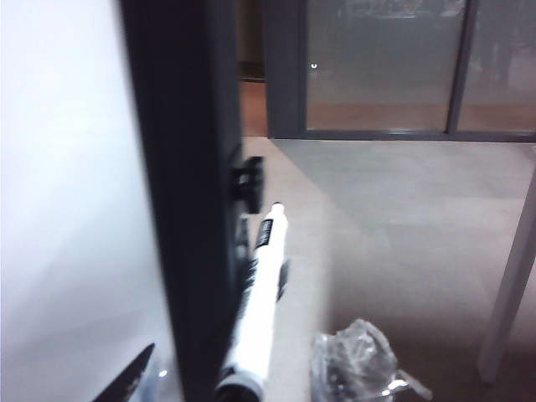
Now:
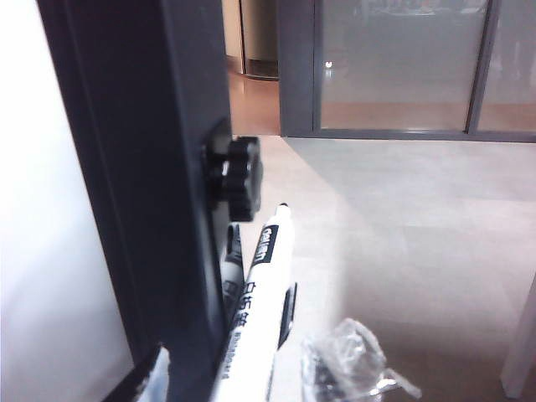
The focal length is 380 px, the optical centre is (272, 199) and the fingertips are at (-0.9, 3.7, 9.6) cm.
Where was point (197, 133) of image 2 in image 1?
[226, 157]
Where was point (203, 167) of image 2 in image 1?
[228, 179]
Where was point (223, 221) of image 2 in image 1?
[238, 214]
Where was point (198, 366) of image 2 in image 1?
[221, 313]
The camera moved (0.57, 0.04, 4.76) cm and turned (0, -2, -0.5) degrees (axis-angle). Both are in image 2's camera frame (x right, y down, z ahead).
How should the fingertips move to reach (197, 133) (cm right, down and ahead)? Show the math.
Match in image 1: (226, 157)
Lens distortion: small
Without the rotation = (226, 157) rotated by (0, 2, 0.5) degrees = (240, 157)
Parallax in x = 240 − 197 = 43 px
Pixels from centre = 240 − 272 = -32 px
Depth = (focal length × move right − pixels from centre × move ahead) / parallax = (380 × 0.57 − (-32) × 4.76) / 43 = (216.6 − (-152.32)) / 43 = 368.92 / 43 = 8.6 cm
Right of the camera = (x − centre x) × depth / focal length = (197 − 272) × 8.6 / 380 = -1.7 cm
Down from the camera = (y − centre y) × depth / focal length = (133 − 199) × 8.6 / 380 = -1.5 cm
Offset = (right, down, depth) − fingertips = (-1.7, -1.5, 8.6) − (-0.9, 3.7, 9.6) = (-0.8, -5.2, -1.0) cm
Between the fingers? no
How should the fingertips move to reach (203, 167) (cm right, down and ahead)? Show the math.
Match in image 1: (228, 179)
Lens distortion: small
Without the rotation = (228, 179) rotated by (0, 2, 0.5) degrees = (242, 179)
Parallax in x = 242 − 203 = 39 px
Pixels from centre = 242 − 272 = -30 px
Depth = (focal length × move right − pixels from centre × move ahead) / parallax = (380 × 0.57 − (-30) × 4.76) / 39 = (216.6 − (-142.8)) / 39 = 359.4 / 39 = 9.2 cm
Right of the camera = (x − centre x) × depth / focal length = (203 − 272) × 9.2 / 380 = -1.7 cm
Down from the camera = (y − centre y) × depth / focal length = (167 − 199) × 9.2 / 380 = -0.8 cm
Offset = (right, down, depth) − fingertips = (-1.7, -0.8, 9.2) − (-0.9, 3.7, 9.6) = (-0.8, -4.5, -0.4) cm
Between the fingers? no
